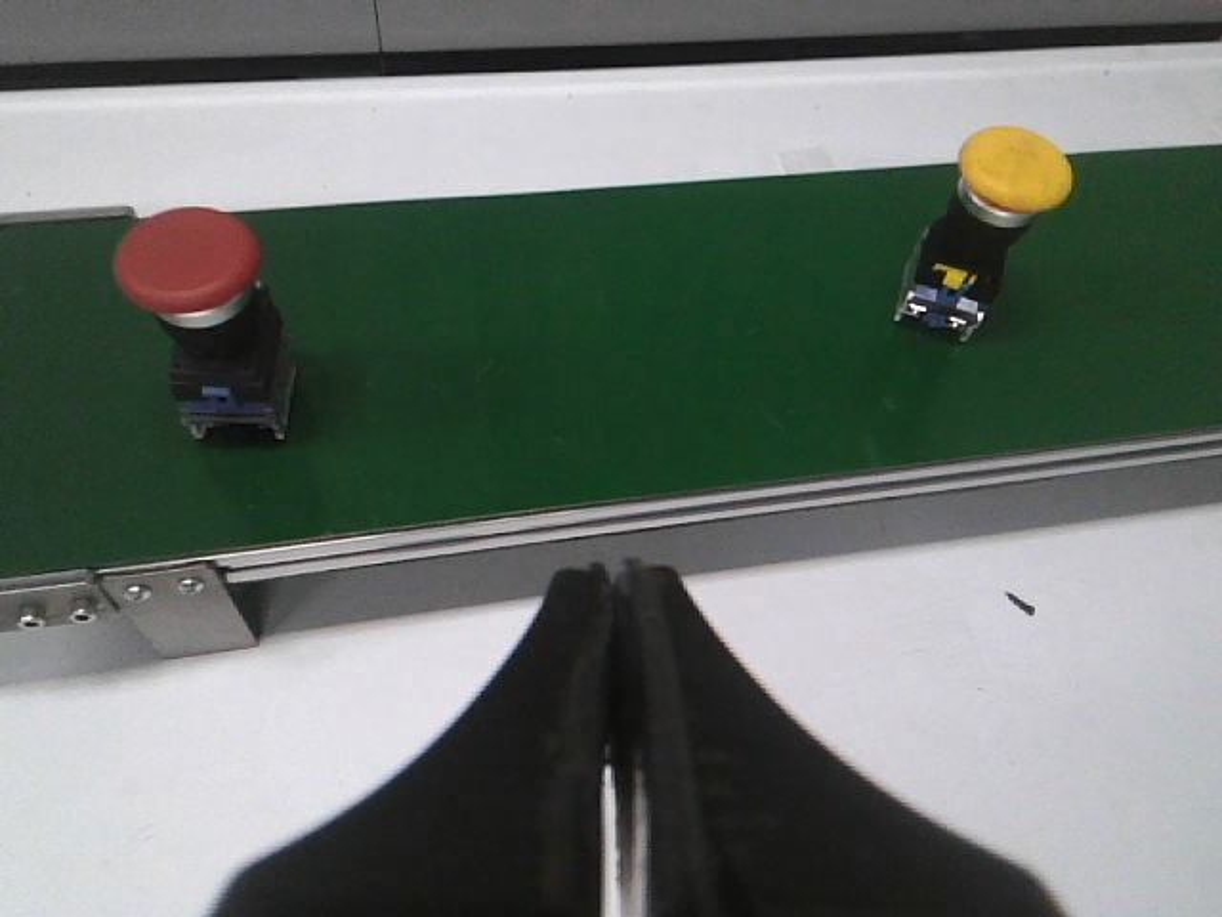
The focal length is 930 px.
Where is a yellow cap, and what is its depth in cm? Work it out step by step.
Position in the image: (1016, 170)
Edge pixels: (961, 169), (1070, 169)
Size in the image = 1070 - 961 = 109 px
Real size ≈ 3.6 cm
Depth = focal length * real size / size in the image = 930 * 3.6 / 109 = 30.7 cm
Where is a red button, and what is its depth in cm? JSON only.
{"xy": [184, 258], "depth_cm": 26.4}
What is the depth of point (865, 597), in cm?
38.1
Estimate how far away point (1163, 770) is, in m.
0.352
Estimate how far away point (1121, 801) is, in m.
0.344
